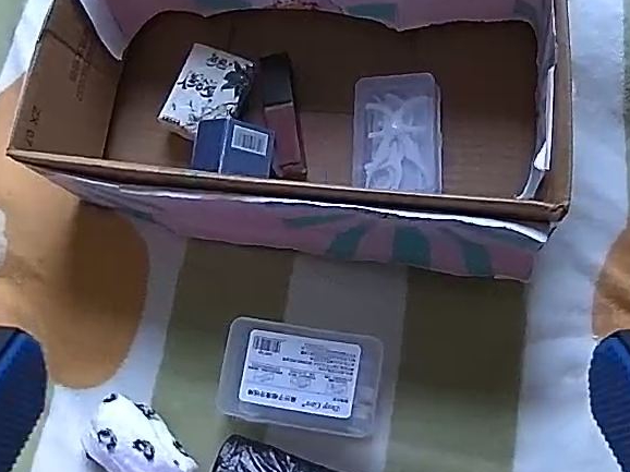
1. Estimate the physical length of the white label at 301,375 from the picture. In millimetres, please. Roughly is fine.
63
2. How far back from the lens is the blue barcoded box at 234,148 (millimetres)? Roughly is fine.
404
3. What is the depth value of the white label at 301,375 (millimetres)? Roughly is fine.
348
